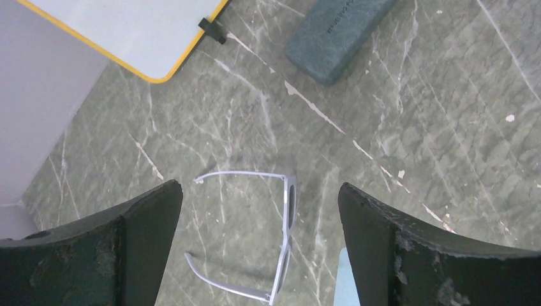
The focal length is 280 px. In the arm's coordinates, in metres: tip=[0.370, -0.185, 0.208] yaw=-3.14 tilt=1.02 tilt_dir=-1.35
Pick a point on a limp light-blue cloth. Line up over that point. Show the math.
Limp light-blue cloth: at (342, 293)
Spot straight below the gripper: (319, 185)
Offset right in the image ~ 0.026 m
Offset up in the image ~ -0.124 m
Image right, in the arm's axes = (cos(yaw), sin(yaw)) = (cos(-3.14), sin(-3.14)) = (-1.000, -0.002)
Image up, in the arm's axes = (-sin(yaw), cos(yaw)) = (0.002, -1.000)
Move = offset right * image right + offset up * image up = 0.026 * (-1.000, -0.002) + (-0.124) * (0.002, -1.000) = (-0.026, 0.124) m
New position = tip + move = (0.370, -0.185) + (-0.026, 0.124) = (0.344, -0.061) m
Distance to move = sqrt((-0.026)**2 + 0.124**2) = 0.127 m
Lined up before moving (within 0.02 m)? 0.127 >= 0.02, so no
